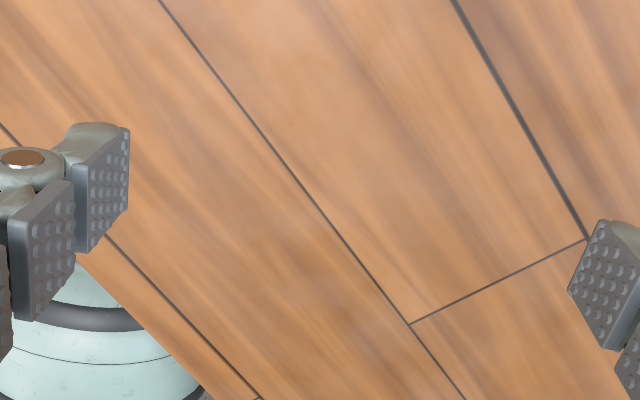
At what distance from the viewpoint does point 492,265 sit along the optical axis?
0.35 metres

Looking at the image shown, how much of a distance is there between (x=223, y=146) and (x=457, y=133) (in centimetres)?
12.8

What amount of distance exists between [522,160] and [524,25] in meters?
0.07

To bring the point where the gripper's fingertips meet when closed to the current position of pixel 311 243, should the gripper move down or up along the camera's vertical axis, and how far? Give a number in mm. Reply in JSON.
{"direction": "down", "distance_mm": 23}

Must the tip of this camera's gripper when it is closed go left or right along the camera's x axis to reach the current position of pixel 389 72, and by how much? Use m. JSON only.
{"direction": "right", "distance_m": 0.026}

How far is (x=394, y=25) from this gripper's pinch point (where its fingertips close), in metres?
0.17

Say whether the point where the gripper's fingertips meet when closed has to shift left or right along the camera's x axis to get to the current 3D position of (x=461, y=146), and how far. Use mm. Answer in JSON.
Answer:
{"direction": "right", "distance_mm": 67}

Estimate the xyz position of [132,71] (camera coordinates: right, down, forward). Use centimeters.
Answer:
(-9.9, -6.8, 31.1)

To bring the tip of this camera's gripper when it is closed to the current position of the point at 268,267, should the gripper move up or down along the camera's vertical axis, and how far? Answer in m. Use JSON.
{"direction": "down", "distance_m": 0.039}

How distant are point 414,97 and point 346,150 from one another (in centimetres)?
4.7

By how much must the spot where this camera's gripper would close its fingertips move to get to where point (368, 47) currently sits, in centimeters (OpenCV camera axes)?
(1.5, -8.0, 14.9)

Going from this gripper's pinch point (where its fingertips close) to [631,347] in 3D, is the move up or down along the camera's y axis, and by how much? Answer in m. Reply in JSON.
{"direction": "down", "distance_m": 0.028}

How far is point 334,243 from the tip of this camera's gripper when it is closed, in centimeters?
20.4

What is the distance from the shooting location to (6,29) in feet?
1.00

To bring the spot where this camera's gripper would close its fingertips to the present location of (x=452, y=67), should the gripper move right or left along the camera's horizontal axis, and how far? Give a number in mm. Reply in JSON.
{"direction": "right", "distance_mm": 58}

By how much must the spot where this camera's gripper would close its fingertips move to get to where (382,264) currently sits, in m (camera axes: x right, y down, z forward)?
(0.028, 0.036, 0.208)

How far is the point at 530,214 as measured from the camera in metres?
0.34

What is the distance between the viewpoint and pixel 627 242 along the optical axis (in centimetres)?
13.6

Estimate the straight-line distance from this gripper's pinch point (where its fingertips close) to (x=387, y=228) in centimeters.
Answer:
19.9

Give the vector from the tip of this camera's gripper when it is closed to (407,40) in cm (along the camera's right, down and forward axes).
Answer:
(3.4, -8.3, 14.6)
